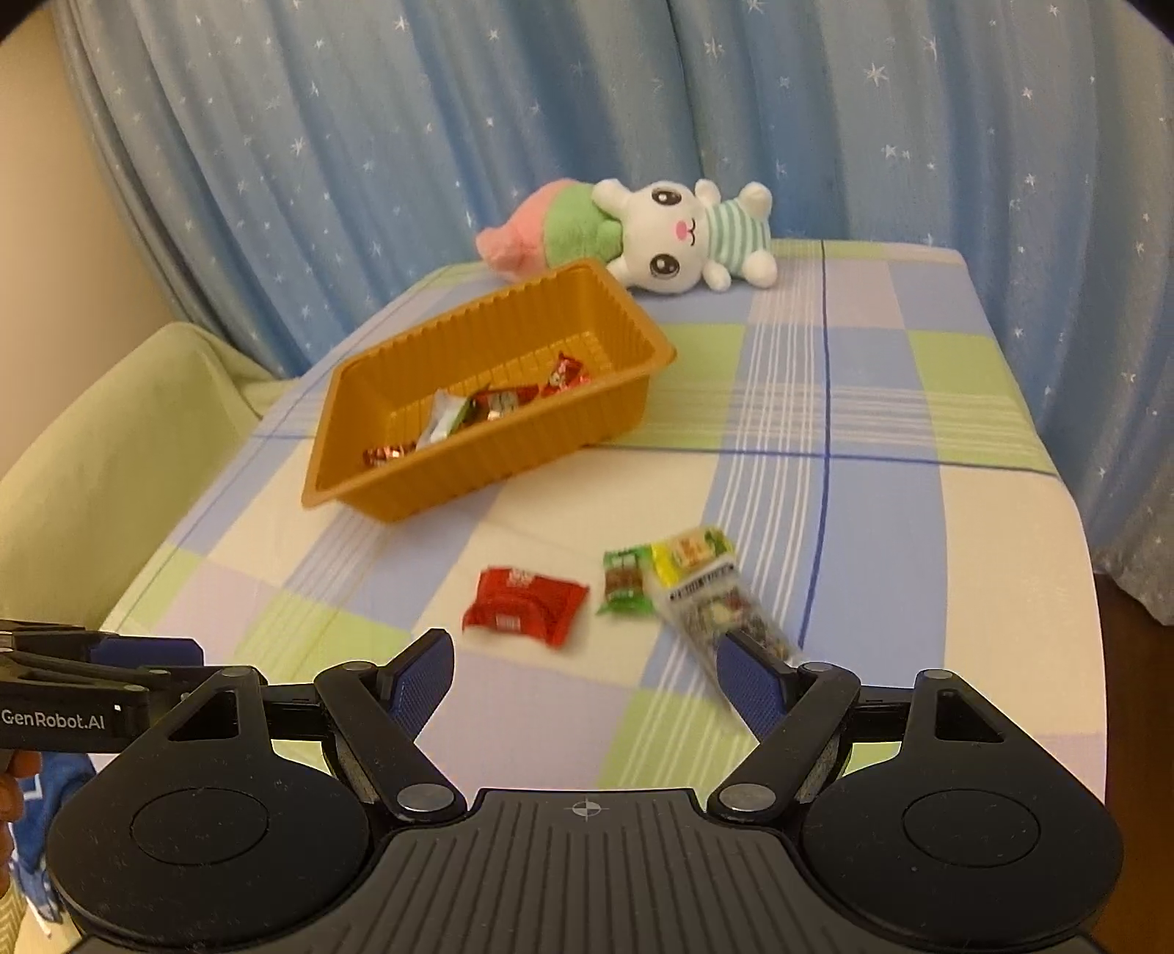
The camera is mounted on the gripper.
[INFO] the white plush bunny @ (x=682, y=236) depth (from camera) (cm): 49.2
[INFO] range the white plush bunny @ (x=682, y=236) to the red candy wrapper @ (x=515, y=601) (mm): 401
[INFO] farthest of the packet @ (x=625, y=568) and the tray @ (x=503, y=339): tray
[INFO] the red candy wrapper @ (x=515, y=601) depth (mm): 288
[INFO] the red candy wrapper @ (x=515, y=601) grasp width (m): 0.034
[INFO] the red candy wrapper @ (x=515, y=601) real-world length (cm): 5.5
